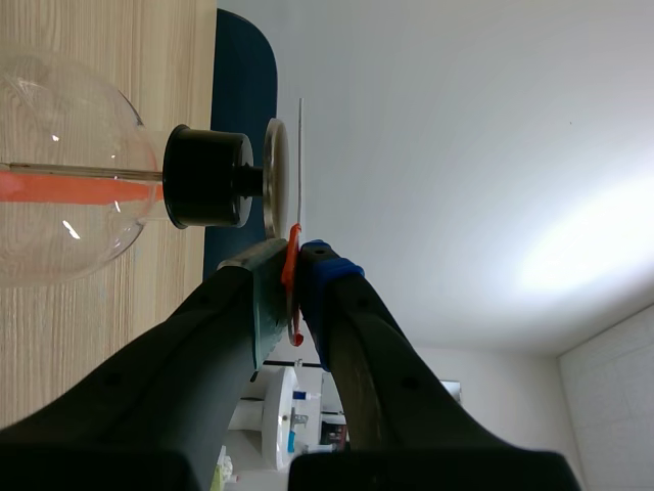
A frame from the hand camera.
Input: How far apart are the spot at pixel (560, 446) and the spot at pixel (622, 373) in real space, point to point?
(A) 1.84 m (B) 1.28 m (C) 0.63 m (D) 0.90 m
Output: C
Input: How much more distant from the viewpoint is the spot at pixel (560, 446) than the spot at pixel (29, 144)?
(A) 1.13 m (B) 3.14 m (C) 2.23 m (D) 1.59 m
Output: C
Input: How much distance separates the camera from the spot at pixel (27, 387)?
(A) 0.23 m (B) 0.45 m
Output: A
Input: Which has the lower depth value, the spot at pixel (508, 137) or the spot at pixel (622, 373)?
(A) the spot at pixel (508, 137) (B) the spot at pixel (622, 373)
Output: A
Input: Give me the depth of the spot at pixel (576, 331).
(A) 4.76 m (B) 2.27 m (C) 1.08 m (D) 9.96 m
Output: B
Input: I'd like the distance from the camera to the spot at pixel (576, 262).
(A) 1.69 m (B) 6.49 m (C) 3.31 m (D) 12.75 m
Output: A
